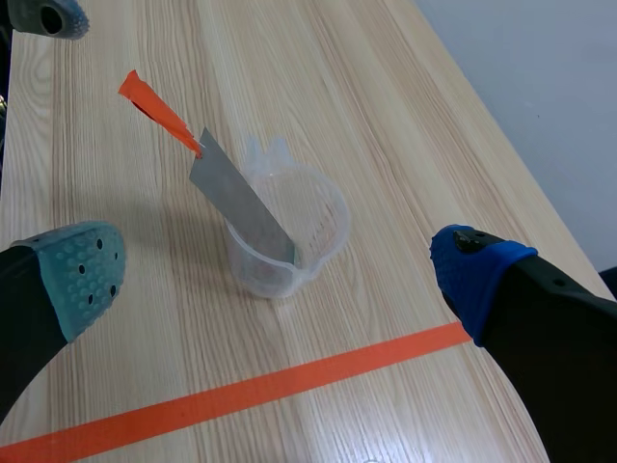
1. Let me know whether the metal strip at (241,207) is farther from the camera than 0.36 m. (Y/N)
N
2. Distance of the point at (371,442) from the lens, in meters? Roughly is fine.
The depth is 0.29 m.
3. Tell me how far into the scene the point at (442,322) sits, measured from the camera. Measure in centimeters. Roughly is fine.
I'd say 36 cm.
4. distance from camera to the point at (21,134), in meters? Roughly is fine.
0.34 m from the camera.
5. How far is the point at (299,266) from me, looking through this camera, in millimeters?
Around 348 mm.
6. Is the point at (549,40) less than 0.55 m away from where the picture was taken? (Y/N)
N
